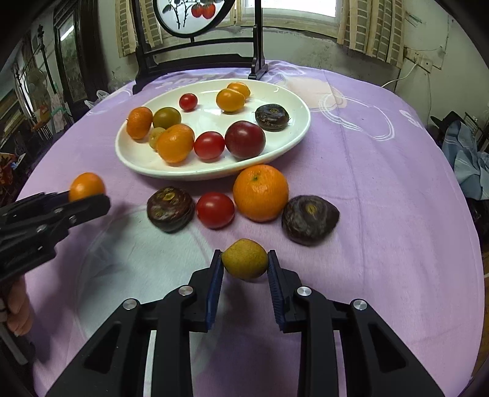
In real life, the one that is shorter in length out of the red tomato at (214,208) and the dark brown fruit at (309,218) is the red tomato.
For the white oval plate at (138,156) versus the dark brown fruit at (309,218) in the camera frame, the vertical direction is up.
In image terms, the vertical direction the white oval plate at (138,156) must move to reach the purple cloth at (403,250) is down.
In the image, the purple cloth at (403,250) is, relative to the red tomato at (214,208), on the right.
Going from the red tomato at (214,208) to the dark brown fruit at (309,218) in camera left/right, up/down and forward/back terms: 7.2 cm right, 0.7 cm down and 0.4 cm back.
